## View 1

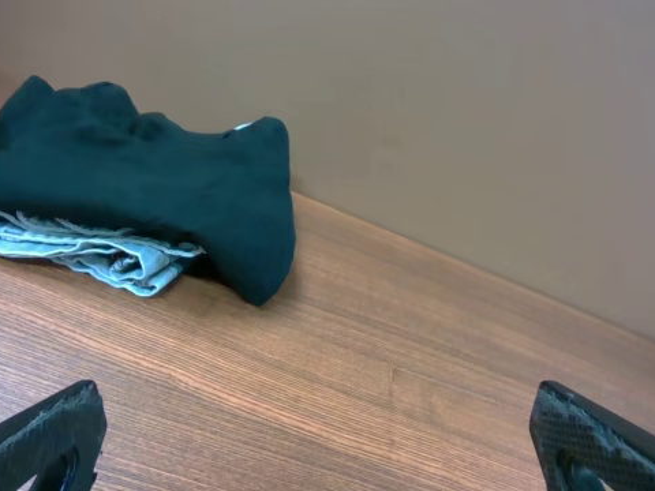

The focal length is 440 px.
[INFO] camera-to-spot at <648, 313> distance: 65.9 cm
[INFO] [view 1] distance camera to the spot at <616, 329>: 66.1 cm
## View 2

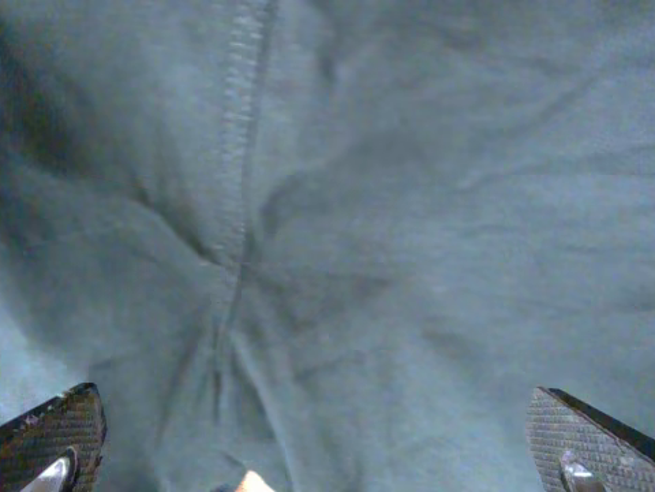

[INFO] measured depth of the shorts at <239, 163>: 16.9 cm
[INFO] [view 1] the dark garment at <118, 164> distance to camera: 36.7 cm
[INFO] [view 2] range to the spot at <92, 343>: 23.0 cm
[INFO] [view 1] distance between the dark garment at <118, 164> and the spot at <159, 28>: 27.2 cm
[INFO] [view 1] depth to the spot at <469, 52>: 51.6 cm
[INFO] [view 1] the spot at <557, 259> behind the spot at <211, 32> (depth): 9.4 cm
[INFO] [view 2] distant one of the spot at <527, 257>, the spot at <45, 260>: The spot at <45, 260>
